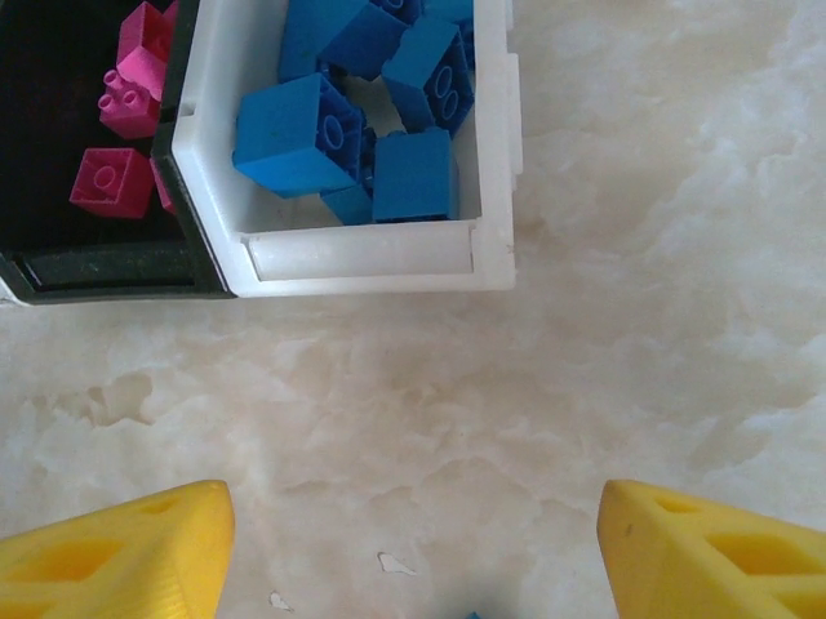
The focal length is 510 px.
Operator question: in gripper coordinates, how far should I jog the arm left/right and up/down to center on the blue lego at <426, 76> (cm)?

right 1 centimetre / up 7 centimetres

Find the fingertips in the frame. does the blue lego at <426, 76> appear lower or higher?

higher

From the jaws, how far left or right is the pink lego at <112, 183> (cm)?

left 16 centimetres

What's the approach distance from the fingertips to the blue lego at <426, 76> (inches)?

6 inches

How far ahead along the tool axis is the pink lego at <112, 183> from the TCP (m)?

0.20 metres

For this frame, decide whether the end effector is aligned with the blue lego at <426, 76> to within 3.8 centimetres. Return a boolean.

false

